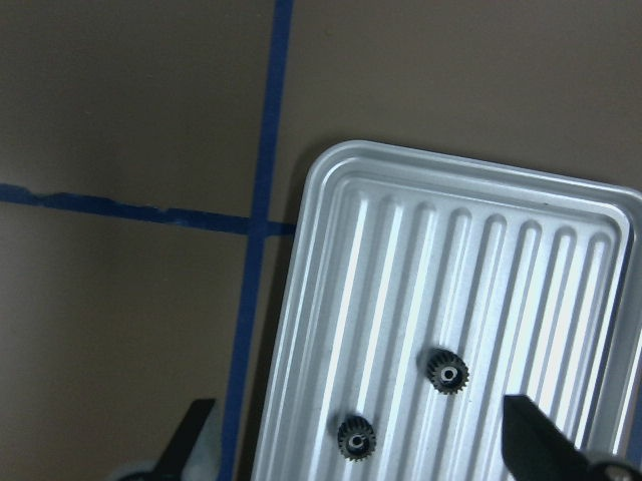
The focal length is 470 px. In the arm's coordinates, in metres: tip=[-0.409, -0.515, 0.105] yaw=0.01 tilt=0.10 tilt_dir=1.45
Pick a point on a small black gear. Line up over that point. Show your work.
Small black gear: pixel (357, 440)
Spot straight below the gripper: (343, 340)
Error right in the image ≈ 0.006 m
Error up in the image ≈ -0.056 m
Image right, in the arm's axes = (cos(yaw), sin(yaw)) = (cos(0.01), sin(0.01)) = (1.000, 0.010)
Image up, in the arm's axes = (-sin(yaw), cos(yaw)) = (-0.010, 1.000)
Move = error right × image right + error up × image up = 0.006 × (1.000, 0.010) + (-0.056) × (-0.010, 1.000) = (0.007, -0.056) m
New position = tip + move = (-0.409, -0.515) + (0.007, -0.056) = (-0.402, -0.571) m
Distance to move = √(0.007² + (-0.056)²) = 0.056 m
Lined up to begin with (within 0.02 m)? 0.056 ≥ 0.02, so no
